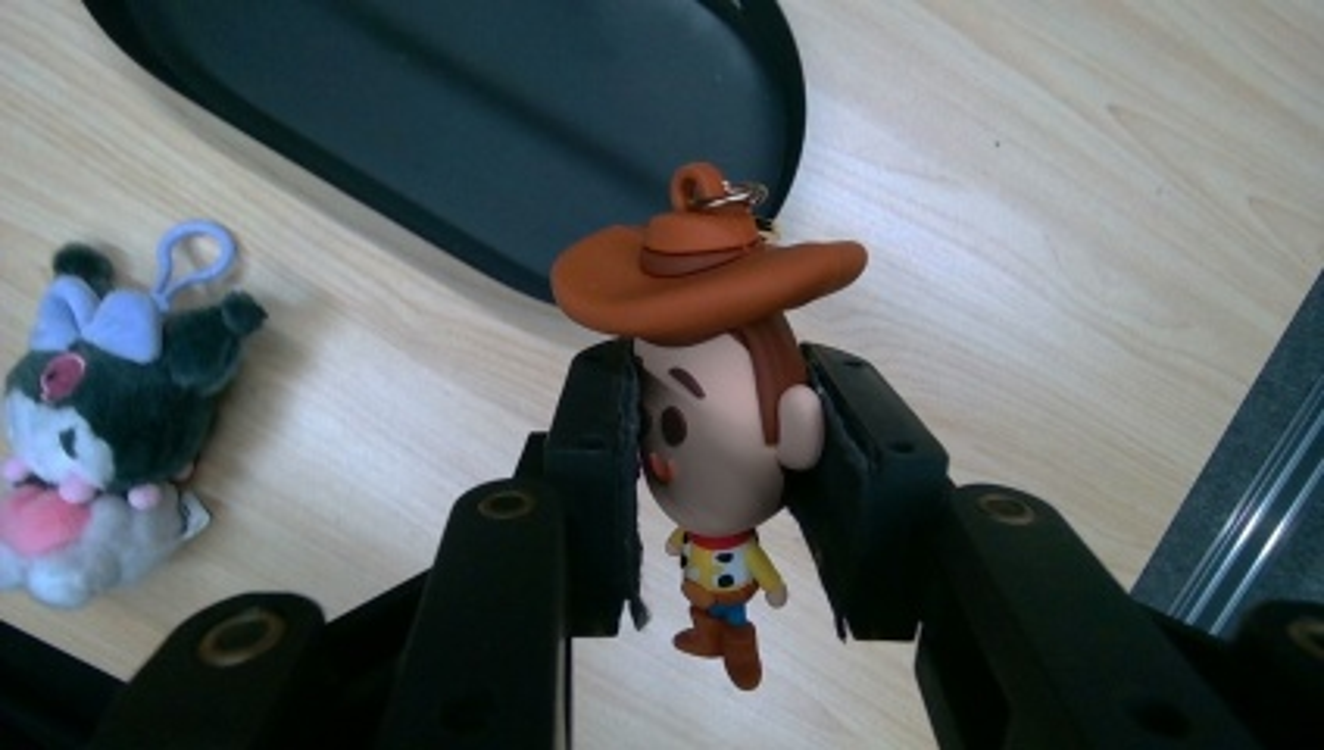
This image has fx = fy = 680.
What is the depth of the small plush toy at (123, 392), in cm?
25.3
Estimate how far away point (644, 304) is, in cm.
8.5
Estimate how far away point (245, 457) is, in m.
0.29
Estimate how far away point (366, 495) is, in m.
0.29
